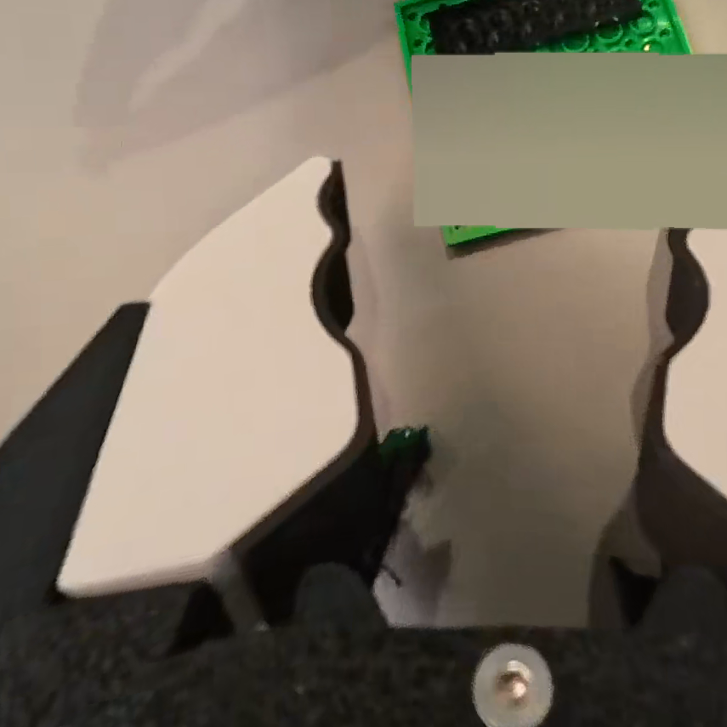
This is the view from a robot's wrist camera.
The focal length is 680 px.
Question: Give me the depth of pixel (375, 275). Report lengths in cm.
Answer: around 15.8 centimetres

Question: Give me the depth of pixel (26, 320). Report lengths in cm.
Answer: around 18.6 centimetres

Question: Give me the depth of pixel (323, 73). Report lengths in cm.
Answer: around 16.7 centimetres

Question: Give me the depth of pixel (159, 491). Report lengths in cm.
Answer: around 7.7 centimetres

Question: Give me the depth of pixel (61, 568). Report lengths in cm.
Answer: around 7.3 centimetres

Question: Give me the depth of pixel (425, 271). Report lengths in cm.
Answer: around 15.4 centimetres

